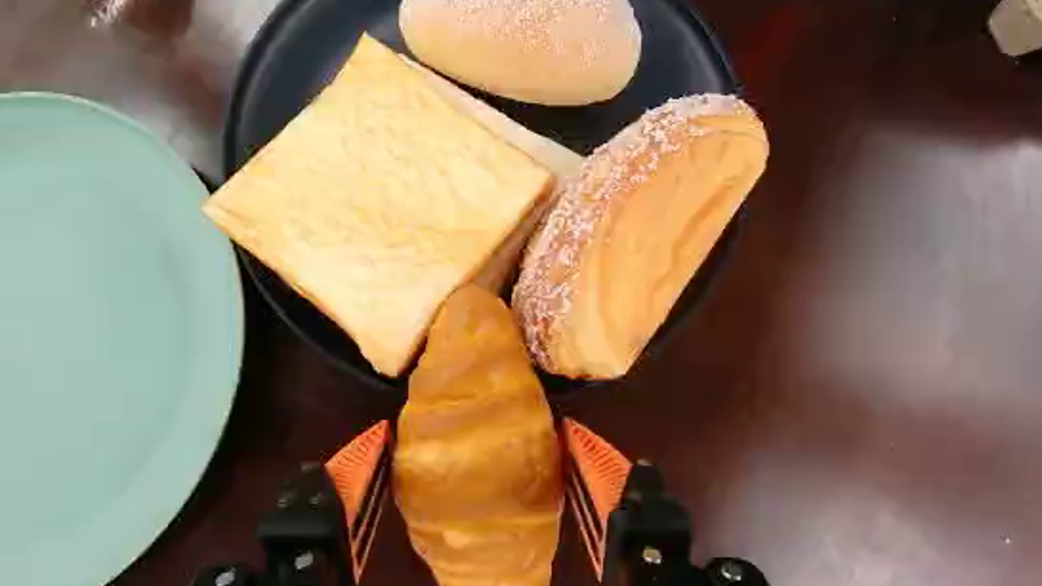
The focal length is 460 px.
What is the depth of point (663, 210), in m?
0.174
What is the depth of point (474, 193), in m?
0.196
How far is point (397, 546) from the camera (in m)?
0.212
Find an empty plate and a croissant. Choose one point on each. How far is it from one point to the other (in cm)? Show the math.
Empty plate: pixel (27, 367), depth ≈ 22.1 cm
Croissant: pixel (479, 501), depth ≈ 15.6 cm
Offset across the image ≈ 22.4 cm
Depth offset = 22.1 - 15.6 = 6.5 cm
Total distance = √(offset across the image² + depth offset²) = √(22.4² + 6.5²) = 23.3 cm
